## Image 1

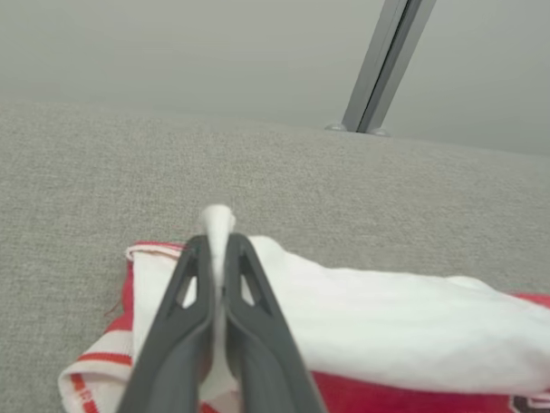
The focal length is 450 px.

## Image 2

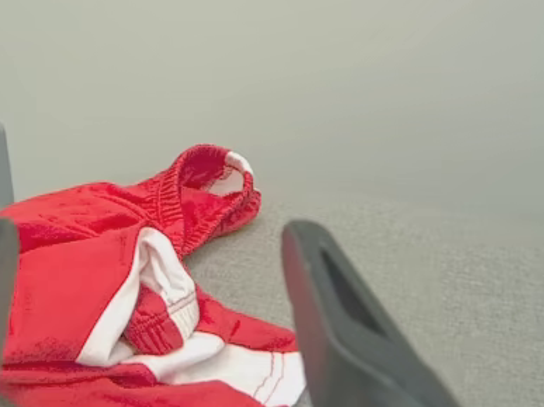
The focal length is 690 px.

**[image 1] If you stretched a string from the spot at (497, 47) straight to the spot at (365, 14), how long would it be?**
19.7 cm.

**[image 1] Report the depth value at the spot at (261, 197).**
24.8 cm.

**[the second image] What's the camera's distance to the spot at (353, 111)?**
78.4 cm.

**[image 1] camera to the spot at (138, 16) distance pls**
54.1 cm.

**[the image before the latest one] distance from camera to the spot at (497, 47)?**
63.8 cm.

